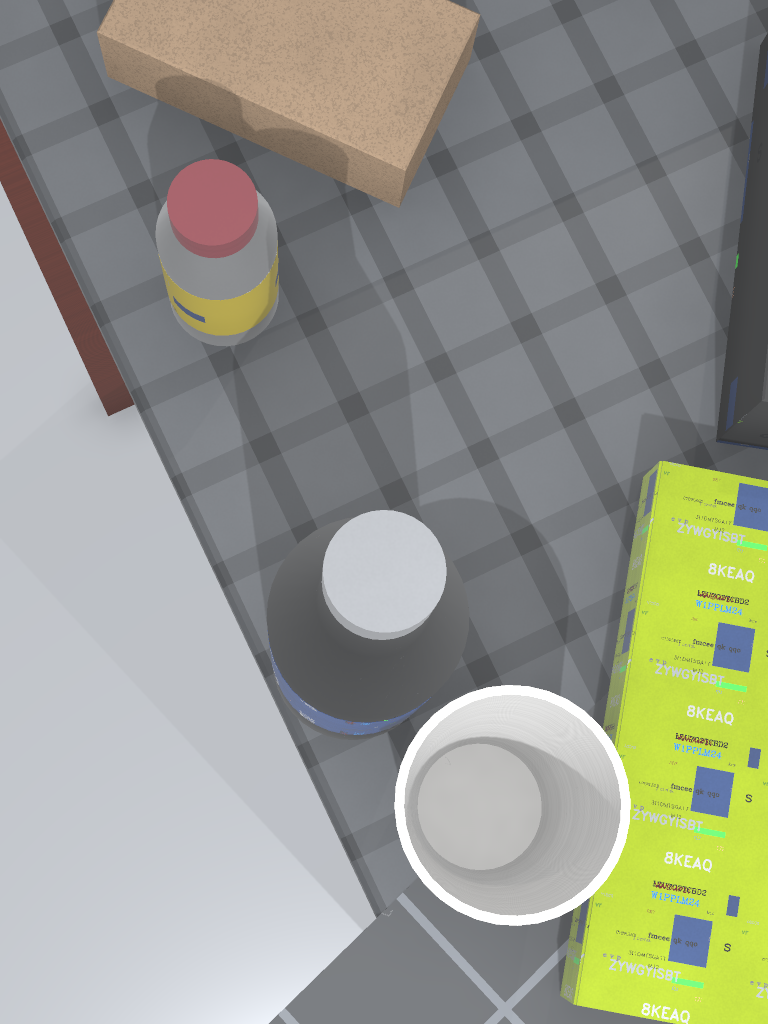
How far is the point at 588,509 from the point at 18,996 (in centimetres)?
95.5

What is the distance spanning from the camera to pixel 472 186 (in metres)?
0.677

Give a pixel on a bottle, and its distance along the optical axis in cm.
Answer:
(365, 624), 41.2 cm

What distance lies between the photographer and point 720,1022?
1.948 ft

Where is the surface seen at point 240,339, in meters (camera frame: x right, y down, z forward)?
(-0.055, -0.066, 0.655)

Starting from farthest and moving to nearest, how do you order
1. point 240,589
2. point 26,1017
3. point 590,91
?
point 26,1017, point 590,91, point 240,589

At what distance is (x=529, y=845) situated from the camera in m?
0.628

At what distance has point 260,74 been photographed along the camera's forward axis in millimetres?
638

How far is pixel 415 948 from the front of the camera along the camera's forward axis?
24.56 inches

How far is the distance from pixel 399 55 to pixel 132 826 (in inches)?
37.59

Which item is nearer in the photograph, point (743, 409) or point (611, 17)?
point (743, 409)

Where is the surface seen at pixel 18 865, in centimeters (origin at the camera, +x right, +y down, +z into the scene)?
(-30.9, 29.9, 145.0)

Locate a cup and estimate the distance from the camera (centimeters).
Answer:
(512, 805), 63.1 centimeters

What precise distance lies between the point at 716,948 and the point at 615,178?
0.298m

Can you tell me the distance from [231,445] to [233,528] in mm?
32

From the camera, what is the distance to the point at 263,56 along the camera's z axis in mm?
639

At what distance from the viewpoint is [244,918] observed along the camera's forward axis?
1.452 metres

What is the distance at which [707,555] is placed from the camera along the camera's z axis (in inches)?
24.53

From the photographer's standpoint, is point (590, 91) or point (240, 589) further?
point (590, 91)
